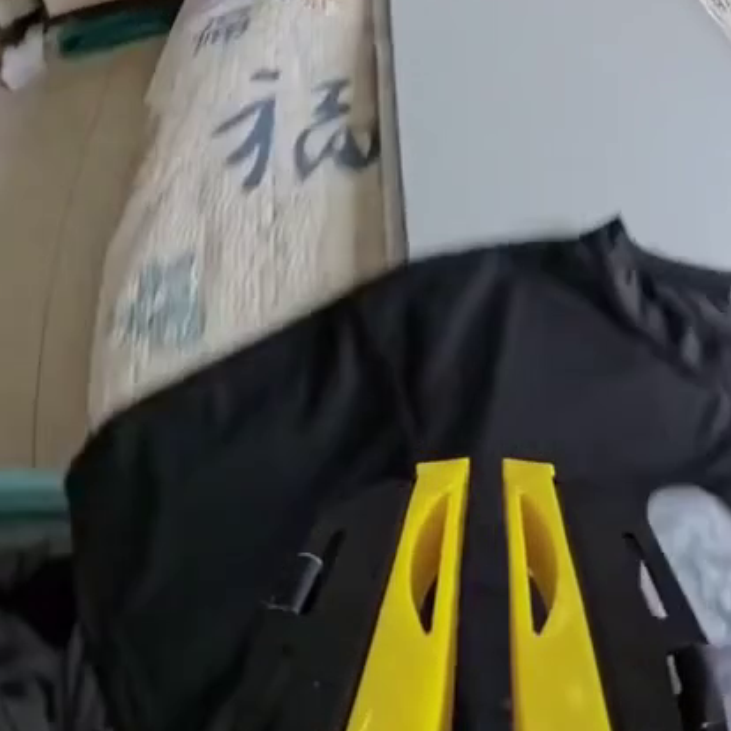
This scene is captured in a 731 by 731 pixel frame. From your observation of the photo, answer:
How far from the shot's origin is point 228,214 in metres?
0.315

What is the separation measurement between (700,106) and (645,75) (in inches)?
2.56

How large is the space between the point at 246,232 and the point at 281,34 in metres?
0.210

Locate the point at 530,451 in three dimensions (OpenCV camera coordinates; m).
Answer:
(0.080, 0.041, 0.230)

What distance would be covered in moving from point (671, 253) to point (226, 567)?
0.341 metres

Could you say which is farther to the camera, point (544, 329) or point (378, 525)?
point (544, 329)

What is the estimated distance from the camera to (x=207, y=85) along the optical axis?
0.361 metres

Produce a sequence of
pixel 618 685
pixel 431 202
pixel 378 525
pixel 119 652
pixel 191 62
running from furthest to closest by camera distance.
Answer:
1. pixel 191 62
2. pixel 431 202
3. pixel 119 652
4. pixel 378 525
5. pixel 618 685

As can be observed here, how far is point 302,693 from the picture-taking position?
0.064 metres

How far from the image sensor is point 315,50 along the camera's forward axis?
37.5 centimetres

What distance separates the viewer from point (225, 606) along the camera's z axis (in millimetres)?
220

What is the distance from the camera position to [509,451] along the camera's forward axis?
23.1cm

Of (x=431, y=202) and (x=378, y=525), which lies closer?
(x=378, y=525)

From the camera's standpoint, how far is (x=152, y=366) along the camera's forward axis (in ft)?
0.914

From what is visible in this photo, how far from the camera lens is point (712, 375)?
257 millimetres

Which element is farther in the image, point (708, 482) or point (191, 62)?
point (191, 62)

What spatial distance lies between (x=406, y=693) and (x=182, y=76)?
455mm

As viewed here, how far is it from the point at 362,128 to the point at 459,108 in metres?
0.069

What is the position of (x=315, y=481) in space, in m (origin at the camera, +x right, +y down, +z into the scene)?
(-0.026, 0.055, 0.239)

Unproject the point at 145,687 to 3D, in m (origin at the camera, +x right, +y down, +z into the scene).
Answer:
(-0.119, 0.150, 0.205)

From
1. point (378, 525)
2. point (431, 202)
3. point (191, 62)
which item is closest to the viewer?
point (378, 525)

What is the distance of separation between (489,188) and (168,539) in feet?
0.896

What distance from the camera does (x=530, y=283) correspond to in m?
0.269
